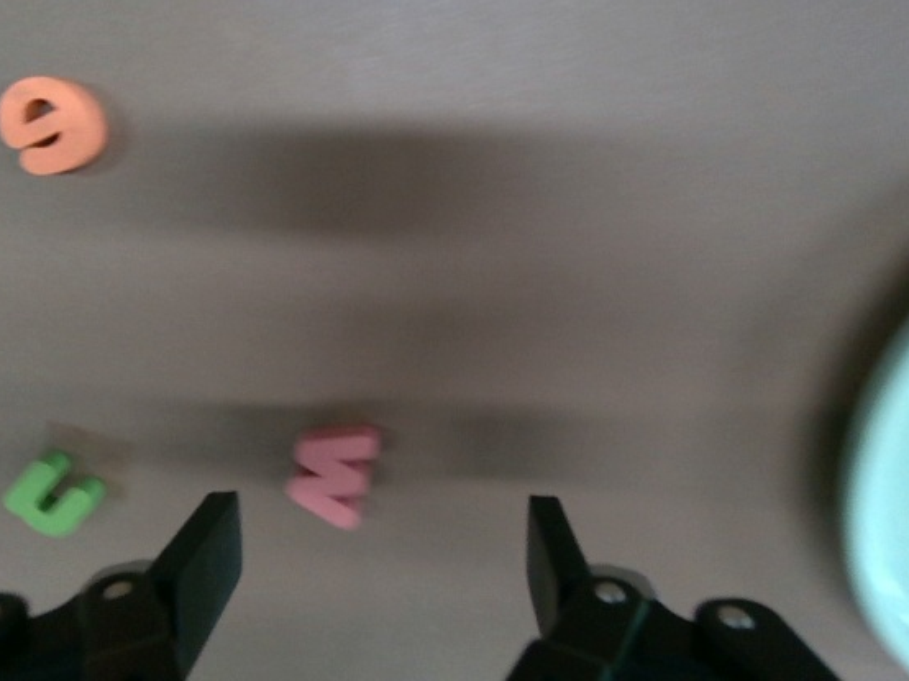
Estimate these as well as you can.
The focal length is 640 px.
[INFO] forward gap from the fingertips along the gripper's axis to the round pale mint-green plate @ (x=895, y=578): 37 millimetres
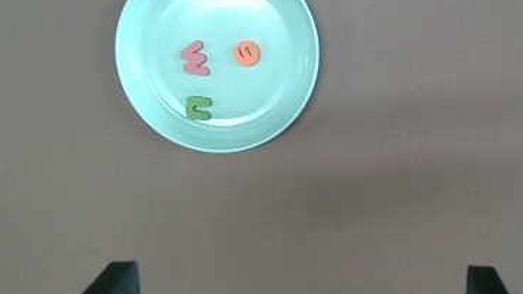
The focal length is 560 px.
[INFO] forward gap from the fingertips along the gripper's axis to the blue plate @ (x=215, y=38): 407 millimetres
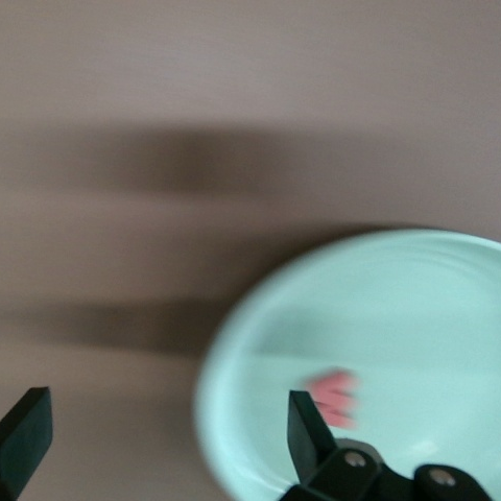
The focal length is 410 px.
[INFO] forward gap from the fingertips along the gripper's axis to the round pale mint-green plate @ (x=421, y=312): 51 millimetres
